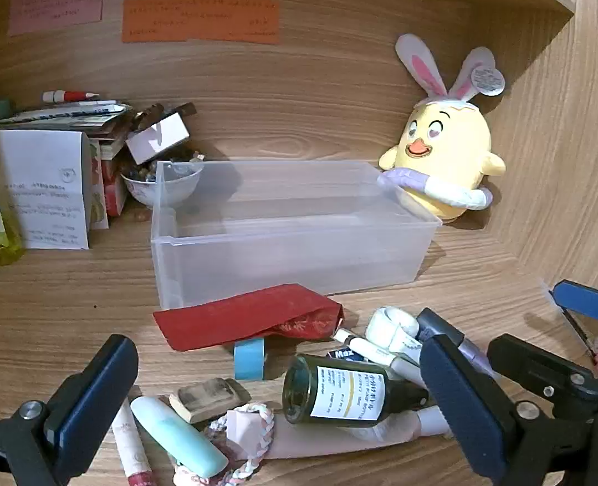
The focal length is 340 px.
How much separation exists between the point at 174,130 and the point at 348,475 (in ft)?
1.236

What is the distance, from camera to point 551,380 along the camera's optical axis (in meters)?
0.100

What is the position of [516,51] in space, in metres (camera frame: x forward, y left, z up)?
(0.360, -0.319, 0.274)

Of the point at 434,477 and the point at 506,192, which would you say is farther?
the point at 506,192

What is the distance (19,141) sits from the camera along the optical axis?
0.785 feet

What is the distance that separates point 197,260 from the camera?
0.776ft

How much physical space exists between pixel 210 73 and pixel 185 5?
10.3 centimetres

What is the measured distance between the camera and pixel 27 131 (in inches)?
9.39

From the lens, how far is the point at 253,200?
0.401m

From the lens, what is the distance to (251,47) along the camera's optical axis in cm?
39.8

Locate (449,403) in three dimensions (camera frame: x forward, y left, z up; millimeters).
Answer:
(85, -45, -47)

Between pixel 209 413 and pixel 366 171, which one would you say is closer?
pixel 209 413

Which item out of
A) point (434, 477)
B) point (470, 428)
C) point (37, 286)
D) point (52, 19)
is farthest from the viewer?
point (52, 19)

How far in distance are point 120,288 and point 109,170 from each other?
14.2cm

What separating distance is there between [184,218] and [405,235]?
0.246m

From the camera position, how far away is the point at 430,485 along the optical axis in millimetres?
162

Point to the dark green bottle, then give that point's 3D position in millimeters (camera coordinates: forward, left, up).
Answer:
(340, 394), at (168, -23, -81)

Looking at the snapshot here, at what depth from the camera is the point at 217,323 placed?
8.26 inches
